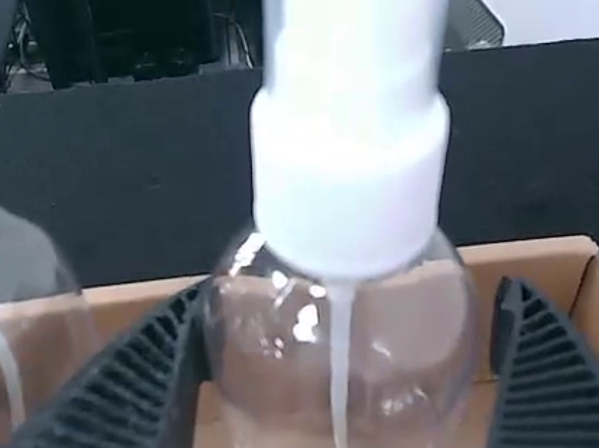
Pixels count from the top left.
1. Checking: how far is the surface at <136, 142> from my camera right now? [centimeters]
23.9
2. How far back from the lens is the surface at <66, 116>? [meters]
0.248
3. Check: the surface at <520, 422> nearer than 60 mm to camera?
Nope.
